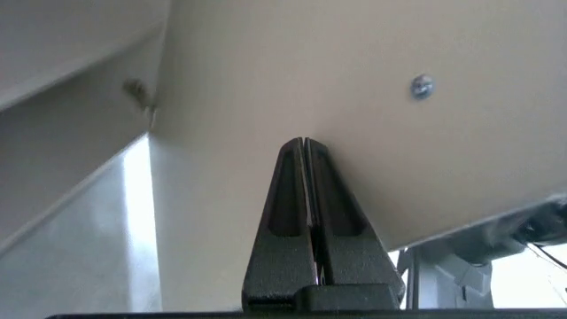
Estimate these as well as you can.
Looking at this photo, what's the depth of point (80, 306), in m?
It's 0.541 meters away.
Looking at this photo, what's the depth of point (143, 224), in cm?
That's 66.5 centimeters.
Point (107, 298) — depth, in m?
0.565 meters or so.
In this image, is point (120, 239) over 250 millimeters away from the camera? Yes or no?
Yes
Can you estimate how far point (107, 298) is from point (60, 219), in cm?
roughly 18.5 centimeters
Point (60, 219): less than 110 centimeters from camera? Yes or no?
Yes
